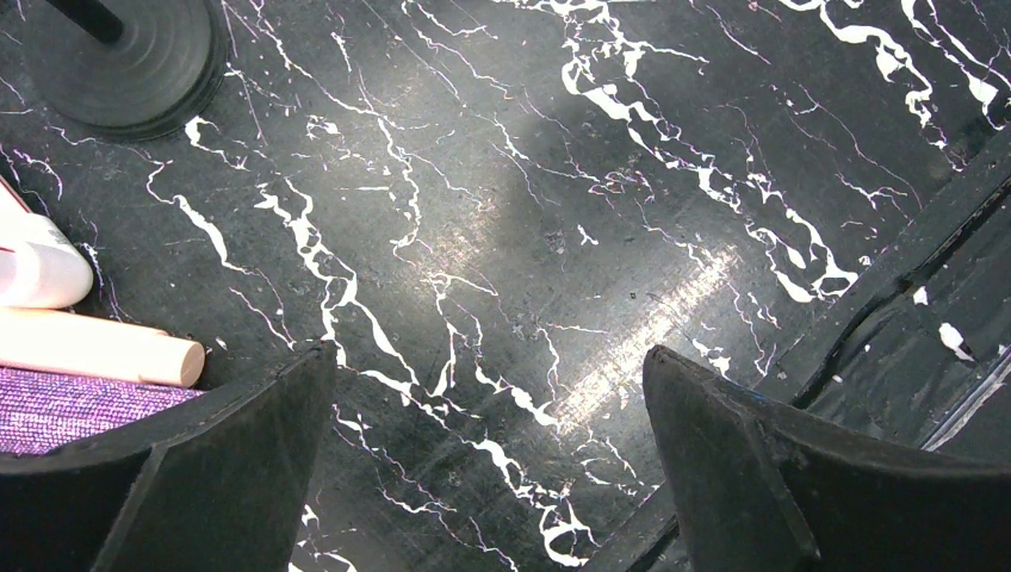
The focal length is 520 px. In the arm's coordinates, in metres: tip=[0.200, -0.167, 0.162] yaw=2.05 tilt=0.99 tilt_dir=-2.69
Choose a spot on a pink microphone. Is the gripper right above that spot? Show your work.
Pink microphone: pixel (101, 346)
Where the gripper would land: (481, 350)
Offset right in the picture ~ -0.197 m
Offset up in the picture ~ 0.002 m
Picture right, in the arm's axes = (cos(yaw), sin(yaw)) = (cos(2.05), sin(2.05)) = (-0.461, 0.887)
Picture up, in the arm's axes = (-sin(yaw), cos(yaw)) = (-0.887, -0.461)
Move = offset right * picture right + offset up * picture up = -0.197 * (-0.461, 0.887) + 0.002 * (-0.887, -0.461) = (0.089, -0.176) m
New position = tip + move = (0.200, -0.167) + (0.089, -0.176) = (0.289, -0.343) m
Distance to move = sqrt(0.089**2 + (-0.176)**2) = 0.197 m
Lined up (within 0.02 m)? 0.197 >= 0.02, so no
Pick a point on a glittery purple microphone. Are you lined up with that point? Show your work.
Glittery purple microphone: pixel (64, 409)
Where the gripper would land: (481, 350)
Offset right in the picture ~ -0.198 m
Offset up in the picture ~ -0.028 m
Picture right, in the arm's axes = (cos(yaw), sin(yaw)) = (cos(2.05), sin(2.05)) = (-0.461, 0.887)
Picture up, in the arm's axes = (-sin(yaw), cos(yaw)) = (-0.887, -0.461)
Move = offset right * picture right + offset up * picture up = -0.198 * (-0.461, 0.887) + (-0.028) * (-0.887, -0.461) = (0.116, -0.163) m
New position = tip + move = (0.200, -0.167) + (0.116, -0.163) = (0.316, -0.330) m
Distance to move = sqrt(0.116**2 + (-0.163)**2) = 0.200 m
Lined up (within 0.02 m)? 0.200 >= 0.02, so no
